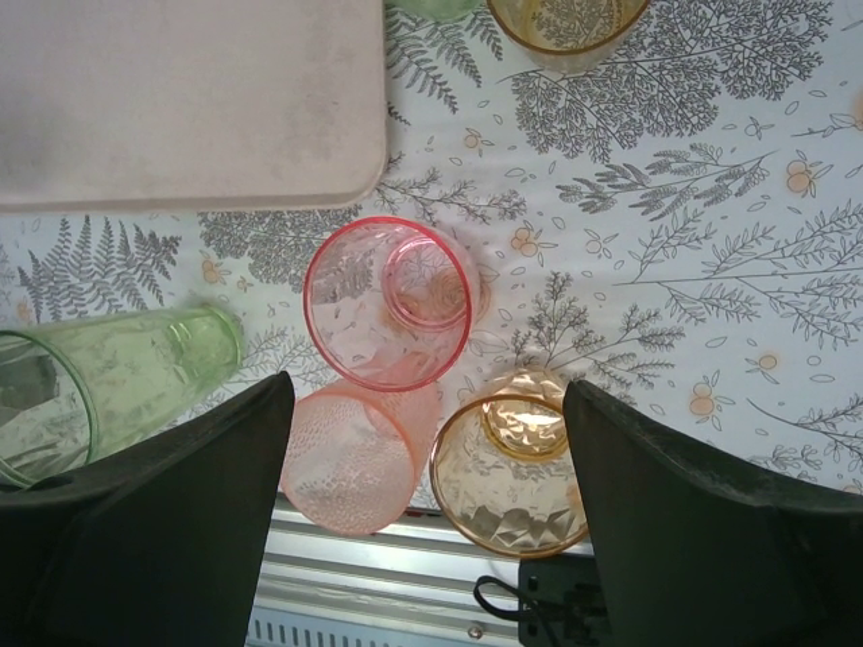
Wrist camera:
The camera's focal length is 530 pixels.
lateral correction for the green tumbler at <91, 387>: Left.
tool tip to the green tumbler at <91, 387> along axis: 5.3 centimeters.
